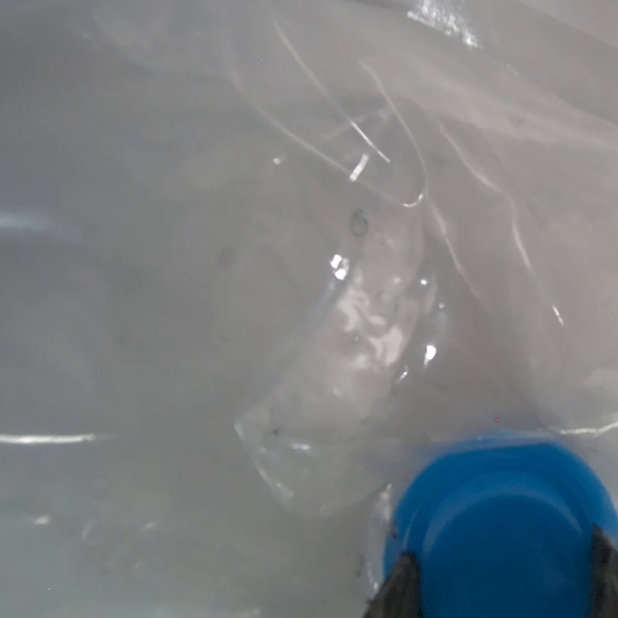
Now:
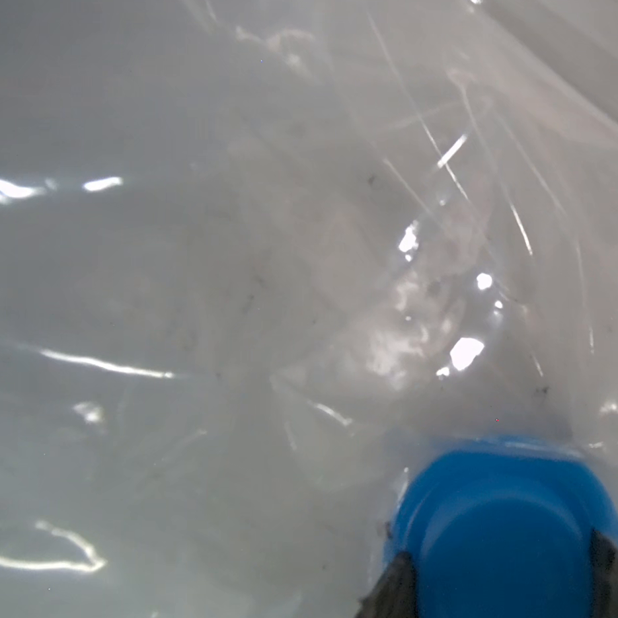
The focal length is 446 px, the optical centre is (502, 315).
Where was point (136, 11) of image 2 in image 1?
out of view
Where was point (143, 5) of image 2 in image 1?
out of view
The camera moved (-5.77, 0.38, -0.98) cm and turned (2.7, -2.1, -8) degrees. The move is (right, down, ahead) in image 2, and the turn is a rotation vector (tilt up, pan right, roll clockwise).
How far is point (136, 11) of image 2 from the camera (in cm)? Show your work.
Match in image 1: out of view, so can't triangulate
Depth: about 9.9 cm
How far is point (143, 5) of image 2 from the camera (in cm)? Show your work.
Match in image 1: out of view, so can't triangulate
Depth: about 10.0 cm
